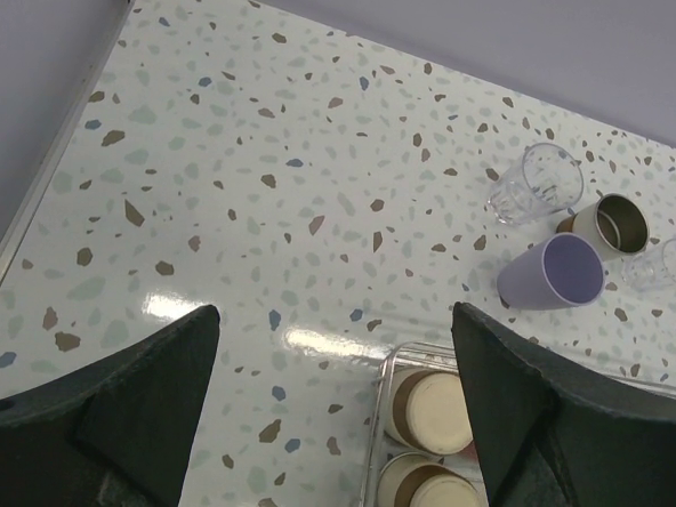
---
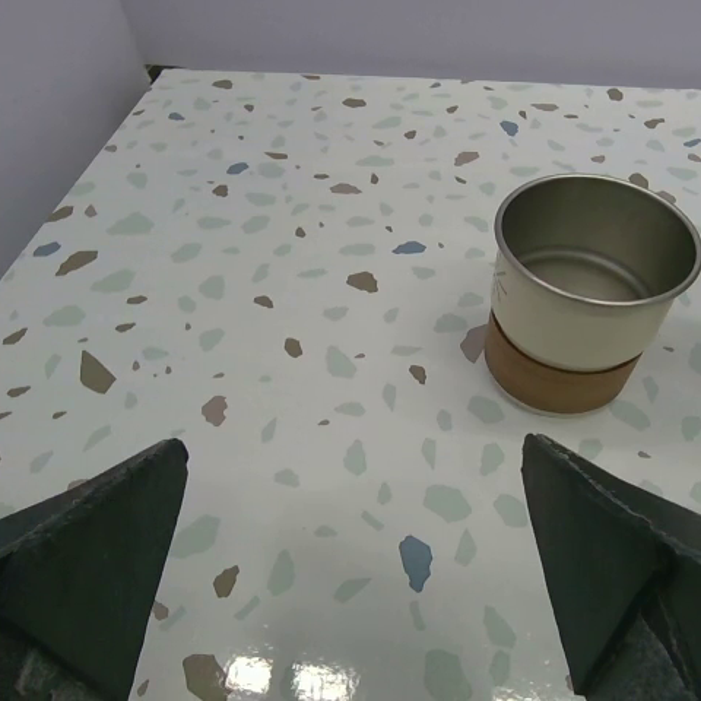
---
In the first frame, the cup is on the right.
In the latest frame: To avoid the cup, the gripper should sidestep left.
